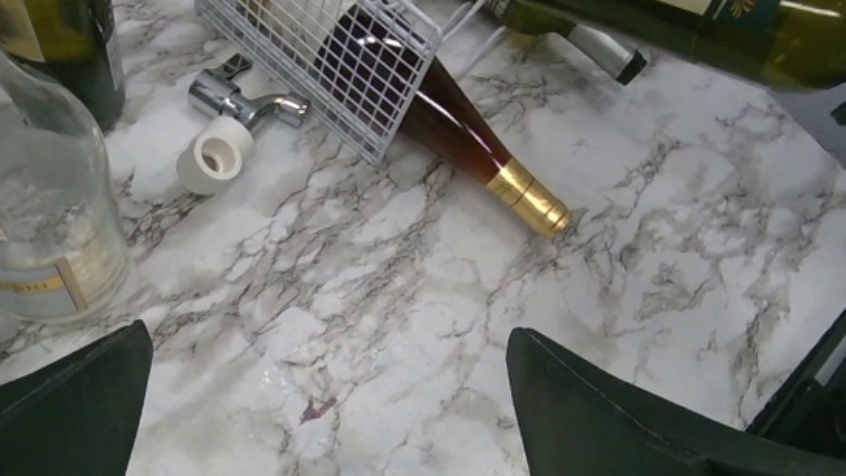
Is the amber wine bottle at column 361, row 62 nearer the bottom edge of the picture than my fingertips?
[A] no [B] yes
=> [A]
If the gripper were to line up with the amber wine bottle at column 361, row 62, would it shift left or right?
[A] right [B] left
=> [A]
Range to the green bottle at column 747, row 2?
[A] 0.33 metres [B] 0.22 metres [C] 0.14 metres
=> [A]
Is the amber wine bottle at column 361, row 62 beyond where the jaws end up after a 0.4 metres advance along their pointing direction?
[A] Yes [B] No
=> [B]
